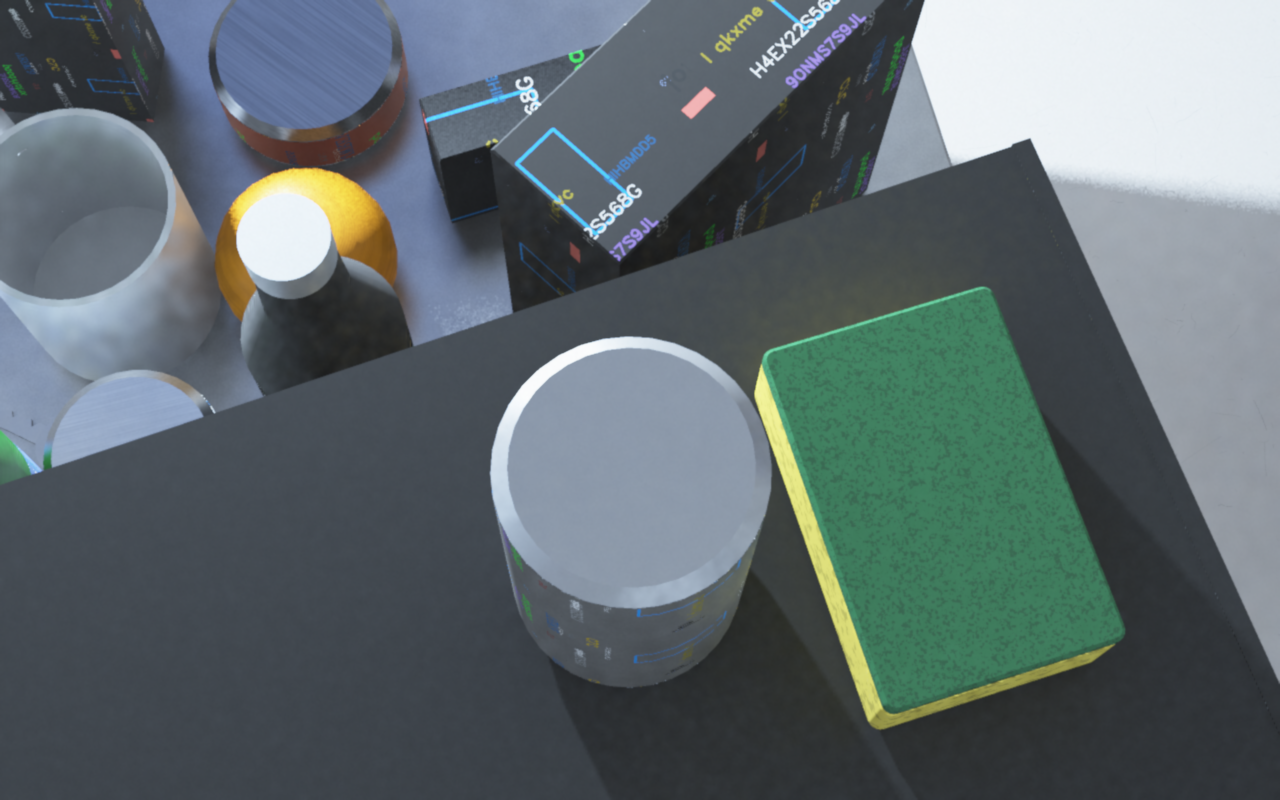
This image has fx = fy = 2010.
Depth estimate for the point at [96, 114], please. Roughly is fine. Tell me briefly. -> 80 centimeters, roughly.
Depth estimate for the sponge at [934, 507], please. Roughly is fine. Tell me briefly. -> 56 centimeters, roughly.
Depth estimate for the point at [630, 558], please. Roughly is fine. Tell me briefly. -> 46 centimeters, roughly.
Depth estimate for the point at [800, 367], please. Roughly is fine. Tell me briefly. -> 57 centimeters, roughly.
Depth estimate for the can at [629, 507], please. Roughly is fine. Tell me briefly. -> 47 centimeters, roughly.
